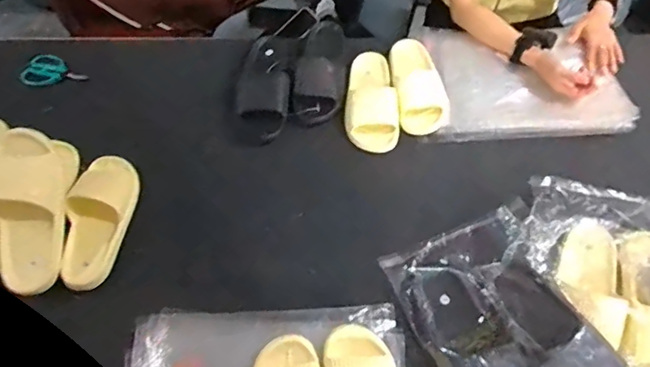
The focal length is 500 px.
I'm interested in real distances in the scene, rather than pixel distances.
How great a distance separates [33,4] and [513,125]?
2285mm

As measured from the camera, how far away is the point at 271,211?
0.990 meters

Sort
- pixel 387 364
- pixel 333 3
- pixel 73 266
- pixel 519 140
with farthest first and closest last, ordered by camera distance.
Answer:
pixel 333 3 → pixel 519 140 → pixel 73 266 → pixel 387 364

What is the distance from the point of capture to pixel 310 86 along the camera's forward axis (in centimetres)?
103.2

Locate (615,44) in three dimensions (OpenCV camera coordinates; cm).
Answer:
(61.5, -29.4, 106.5)

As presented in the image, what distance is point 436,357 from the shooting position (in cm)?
76.2

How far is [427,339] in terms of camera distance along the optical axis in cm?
78.2

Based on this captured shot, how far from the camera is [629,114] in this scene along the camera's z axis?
971mm

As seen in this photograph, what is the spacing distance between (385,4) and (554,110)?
648 mm

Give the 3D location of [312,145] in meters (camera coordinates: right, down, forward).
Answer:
(-0.025, -0.075, 1.006)

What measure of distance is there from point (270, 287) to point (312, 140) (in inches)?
11.73

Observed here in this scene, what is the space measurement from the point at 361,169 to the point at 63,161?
0.531 m

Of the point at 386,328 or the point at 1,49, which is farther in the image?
the point at 1,49

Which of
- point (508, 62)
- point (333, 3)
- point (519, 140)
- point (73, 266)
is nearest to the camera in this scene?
point (73, 266)

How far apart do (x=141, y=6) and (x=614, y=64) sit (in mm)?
1359

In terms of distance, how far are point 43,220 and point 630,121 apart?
3.559 feet

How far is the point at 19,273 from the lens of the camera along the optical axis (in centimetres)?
83.2

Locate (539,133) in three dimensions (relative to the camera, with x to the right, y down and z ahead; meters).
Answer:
(0.415, -0.097, 0.976)

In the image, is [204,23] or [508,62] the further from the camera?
[204,23]

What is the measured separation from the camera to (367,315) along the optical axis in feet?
2.610

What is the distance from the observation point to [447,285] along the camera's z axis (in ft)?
2.633

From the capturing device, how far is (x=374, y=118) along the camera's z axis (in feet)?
3.201

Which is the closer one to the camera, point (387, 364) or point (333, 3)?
point (387, 364)
